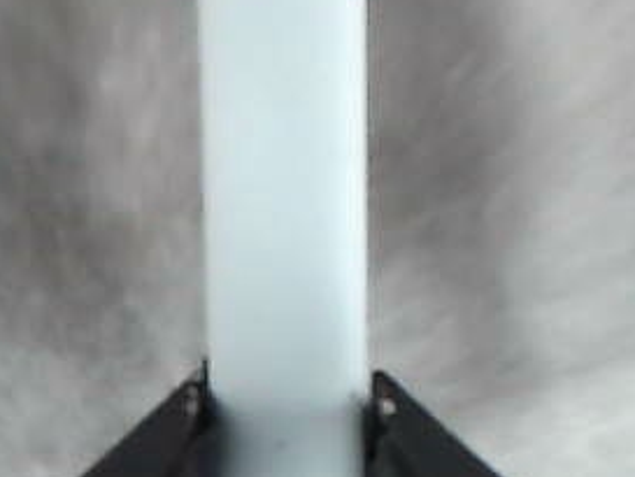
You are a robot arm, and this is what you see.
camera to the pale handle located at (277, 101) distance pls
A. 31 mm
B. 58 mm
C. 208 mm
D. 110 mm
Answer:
D
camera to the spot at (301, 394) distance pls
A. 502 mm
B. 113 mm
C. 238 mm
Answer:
B
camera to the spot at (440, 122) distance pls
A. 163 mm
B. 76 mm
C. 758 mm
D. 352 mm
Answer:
A
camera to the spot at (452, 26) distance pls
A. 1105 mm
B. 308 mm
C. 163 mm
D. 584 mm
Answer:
C
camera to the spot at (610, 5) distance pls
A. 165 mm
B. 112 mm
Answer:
A
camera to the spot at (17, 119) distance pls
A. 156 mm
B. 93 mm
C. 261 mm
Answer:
A
